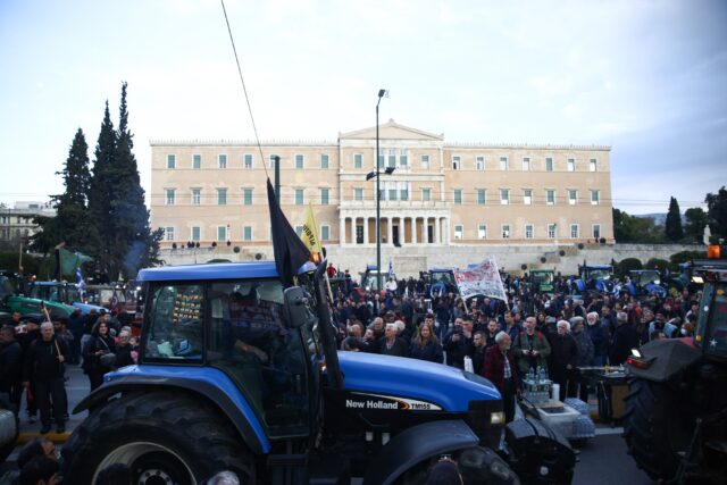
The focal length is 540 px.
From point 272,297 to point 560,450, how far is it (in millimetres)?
2621

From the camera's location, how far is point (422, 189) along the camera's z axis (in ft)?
211

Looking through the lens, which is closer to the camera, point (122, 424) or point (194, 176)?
point (122, 424)

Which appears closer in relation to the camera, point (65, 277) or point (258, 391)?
point (258, 391)

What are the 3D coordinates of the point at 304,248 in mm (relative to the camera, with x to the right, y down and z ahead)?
(-435, 42, 4012)

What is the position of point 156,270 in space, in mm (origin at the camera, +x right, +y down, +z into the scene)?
(-1531, 210, 3984)

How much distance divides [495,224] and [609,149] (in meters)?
18.1

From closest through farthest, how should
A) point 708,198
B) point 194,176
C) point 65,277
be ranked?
point 65,277 → point 708,198 → point 194,176

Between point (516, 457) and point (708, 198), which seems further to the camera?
point (708, 198)

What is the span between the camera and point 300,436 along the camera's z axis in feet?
12.6

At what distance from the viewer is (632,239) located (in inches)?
2977

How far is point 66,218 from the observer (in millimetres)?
36531

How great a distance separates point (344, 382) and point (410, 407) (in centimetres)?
52

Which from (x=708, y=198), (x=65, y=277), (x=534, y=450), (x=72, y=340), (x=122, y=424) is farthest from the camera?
(x=708, y=198)

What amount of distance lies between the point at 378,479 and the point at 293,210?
60.7m

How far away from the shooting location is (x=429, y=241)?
6353 cm

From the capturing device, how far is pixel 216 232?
62.6 metres

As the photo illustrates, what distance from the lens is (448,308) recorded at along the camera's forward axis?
1822 centimetres

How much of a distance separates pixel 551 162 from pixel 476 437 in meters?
69.1

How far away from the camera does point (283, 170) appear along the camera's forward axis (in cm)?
6250

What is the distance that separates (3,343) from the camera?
25.5 ft

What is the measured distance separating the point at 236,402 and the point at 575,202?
6997 centimetres

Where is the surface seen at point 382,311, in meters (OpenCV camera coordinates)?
(0.51, 1.88, 14.66)
